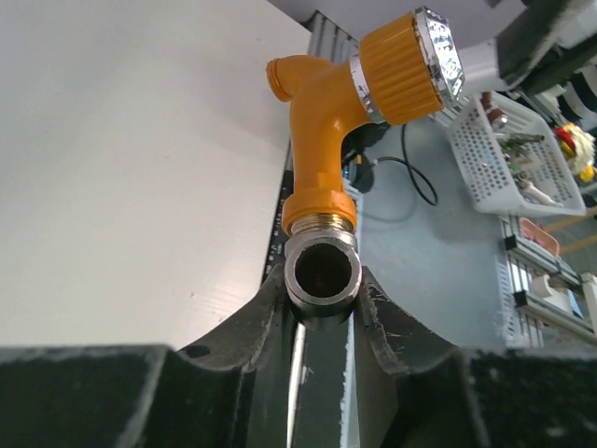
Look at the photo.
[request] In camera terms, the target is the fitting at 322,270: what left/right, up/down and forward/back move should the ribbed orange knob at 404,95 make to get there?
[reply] 3.0 centimetres to the left, then 6.3 centimetres down, then 2.0 centimetres back
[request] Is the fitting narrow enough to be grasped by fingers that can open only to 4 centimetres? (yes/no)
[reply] Yes
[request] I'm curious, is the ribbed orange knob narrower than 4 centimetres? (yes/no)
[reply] Yes
